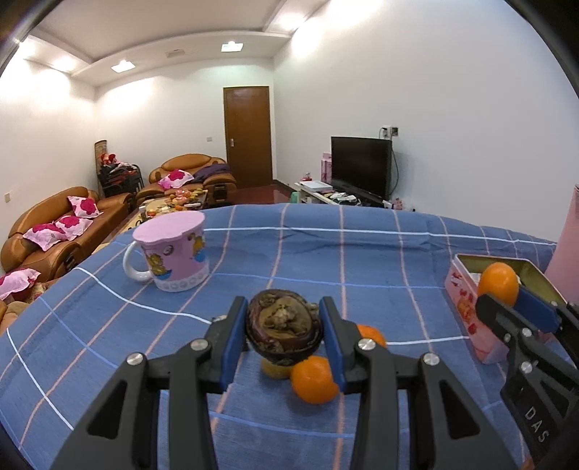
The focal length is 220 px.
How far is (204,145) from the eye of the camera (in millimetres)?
3632

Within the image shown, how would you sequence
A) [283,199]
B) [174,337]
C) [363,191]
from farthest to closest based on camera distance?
[283,199] > [363,191] > [174,337]

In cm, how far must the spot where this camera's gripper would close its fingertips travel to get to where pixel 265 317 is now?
3.2

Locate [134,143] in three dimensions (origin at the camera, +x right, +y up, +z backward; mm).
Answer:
(-2758, 1931, -3094)

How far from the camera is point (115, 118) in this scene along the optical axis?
8.956 feet

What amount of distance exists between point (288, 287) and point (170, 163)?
380.5 cm

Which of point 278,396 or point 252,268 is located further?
point 252,268

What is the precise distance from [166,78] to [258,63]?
1819 millimetres

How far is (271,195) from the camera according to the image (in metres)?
3.68

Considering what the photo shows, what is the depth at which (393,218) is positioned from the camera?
311mm

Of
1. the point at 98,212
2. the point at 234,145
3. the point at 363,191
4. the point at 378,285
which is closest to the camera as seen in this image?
the point at 378,285

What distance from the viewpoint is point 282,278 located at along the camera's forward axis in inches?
11.06

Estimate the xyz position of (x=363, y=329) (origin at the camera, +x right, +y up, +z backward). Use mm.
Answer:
(63, -65, -158)

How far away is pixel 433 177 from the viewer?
1.13 m

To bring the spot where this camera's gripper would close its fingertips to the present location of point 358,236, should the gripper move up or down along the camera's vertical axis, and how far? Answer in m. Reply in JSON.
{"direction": "up", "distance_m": 0.050}

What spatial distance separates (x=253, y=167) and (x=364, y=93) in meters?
2.96

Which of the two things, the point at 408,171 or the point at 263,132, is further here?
the point at 263,132

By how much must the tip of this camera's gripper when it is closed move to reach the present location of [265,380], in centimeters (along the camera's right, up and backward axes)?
(-1.4, -7.3, -2.5)

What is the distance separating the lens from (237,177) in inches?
161.90

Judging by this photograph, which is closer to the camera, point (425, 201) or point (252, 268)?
point (252, 268)

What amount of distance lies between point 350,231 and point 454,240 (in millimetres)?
177

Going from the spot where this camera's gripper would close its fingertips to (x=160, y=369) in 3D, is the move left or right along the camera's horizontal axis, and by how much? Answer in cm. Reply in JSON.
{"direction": "left", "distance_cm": 4.5}

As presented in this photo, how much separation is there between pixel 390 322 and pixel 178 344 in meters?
0.21

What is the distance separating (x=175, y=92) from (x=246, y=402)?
4.57 metres

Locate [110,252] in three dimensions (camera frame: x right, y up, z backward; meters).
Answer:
(-0.295, -0.009, -0.294)

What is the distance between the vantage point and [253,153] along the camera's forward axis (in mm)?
4024

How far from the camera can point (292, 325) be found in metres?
0.10
